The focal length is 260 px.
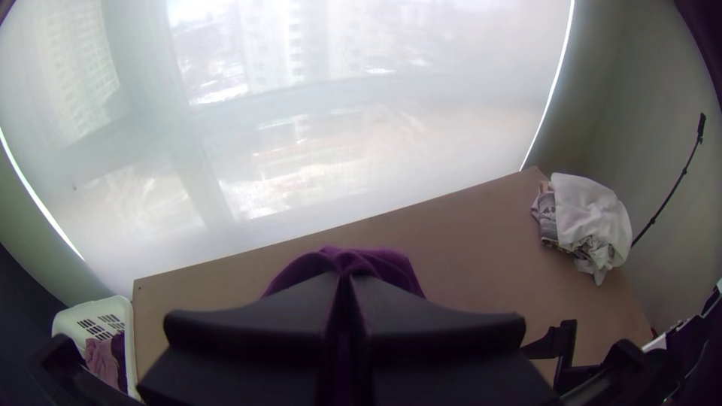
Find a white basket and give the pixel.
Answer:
(79, 315)

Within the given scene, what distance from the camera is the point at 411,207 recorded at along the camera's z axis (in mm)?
585

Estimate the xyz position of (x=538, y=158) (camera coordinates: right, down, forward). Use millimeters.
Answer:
(977, -250, 1006)

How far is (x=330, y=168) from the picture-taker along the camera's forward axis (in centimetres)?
73.7

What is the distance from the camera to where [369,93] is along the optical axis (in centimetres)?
60.7

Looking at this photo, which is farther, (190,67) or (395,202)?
(395,202)

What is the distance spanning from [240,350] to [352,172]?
74.8cm

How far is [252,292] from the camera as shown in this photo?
447 mm

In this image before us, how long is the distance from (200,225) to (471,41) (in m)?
0.965

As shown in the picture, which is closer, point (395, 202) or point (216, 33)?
point (216, 33)

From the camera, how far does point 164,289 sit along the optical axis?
0.436m

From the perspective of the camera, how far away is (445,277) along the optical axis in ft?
1.511

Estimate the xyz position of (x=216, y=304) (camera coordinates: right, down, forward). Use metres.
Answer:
(-0.239, 0.182, 0.425)

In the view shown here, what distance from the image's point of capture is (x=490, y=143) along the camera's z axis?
86.1cm

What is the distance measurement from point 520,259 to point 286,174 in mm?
632

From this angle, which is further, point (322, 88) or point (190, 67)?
point (322, 88)

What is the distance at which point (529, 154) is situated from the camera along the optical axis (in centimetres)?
98.0

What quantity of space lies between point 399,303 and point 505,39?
0.874m
